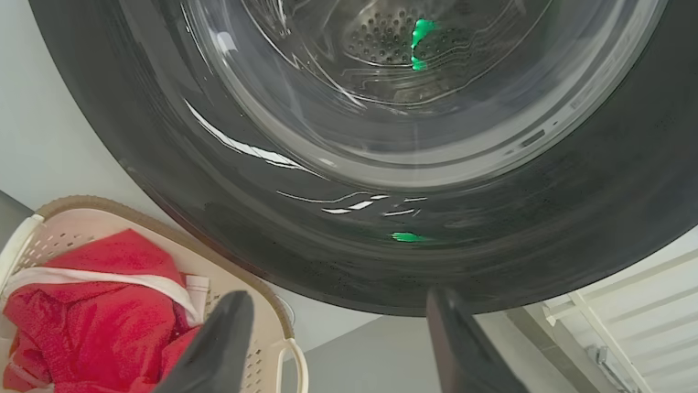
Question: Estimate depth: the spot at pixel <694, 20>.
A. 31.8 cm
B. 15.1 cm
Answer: A

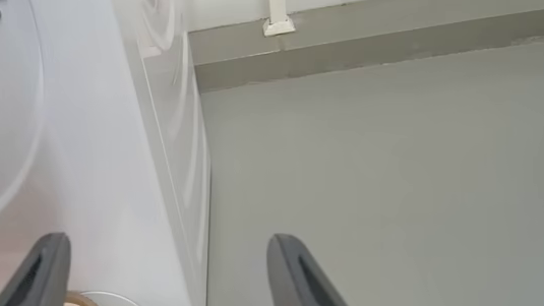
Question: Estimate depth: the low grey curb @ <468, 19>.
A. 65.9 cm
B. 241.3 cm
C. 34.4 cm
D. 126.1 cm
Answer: D

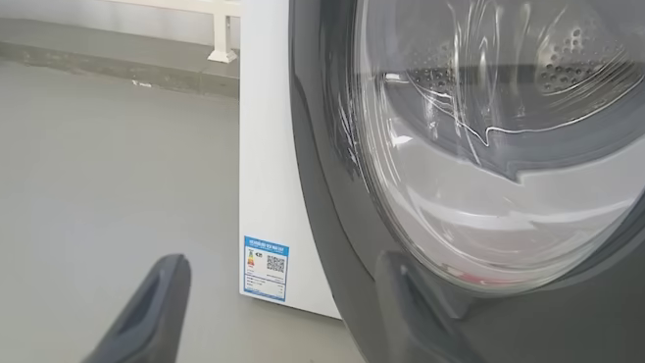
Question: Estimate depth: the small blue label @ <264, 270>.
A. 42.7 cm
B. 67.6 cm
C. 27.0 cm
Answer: B

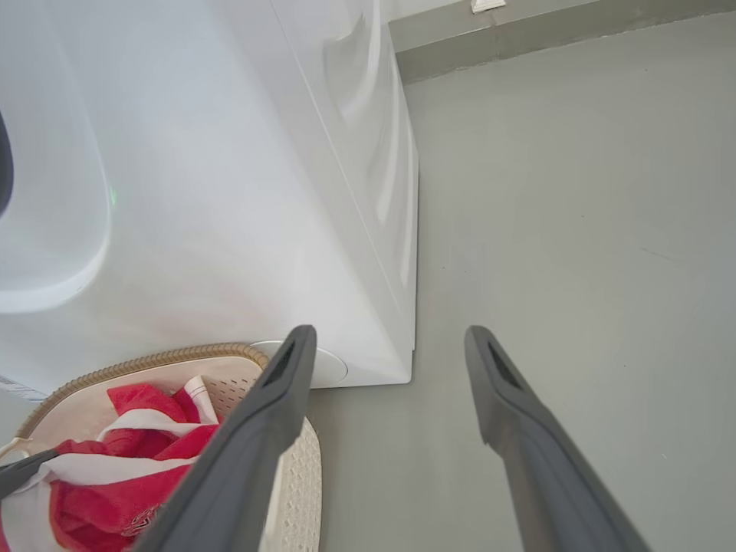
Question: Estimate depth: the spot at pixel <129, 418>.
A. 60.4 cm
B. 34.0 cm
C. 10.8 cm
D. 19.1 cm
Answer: B

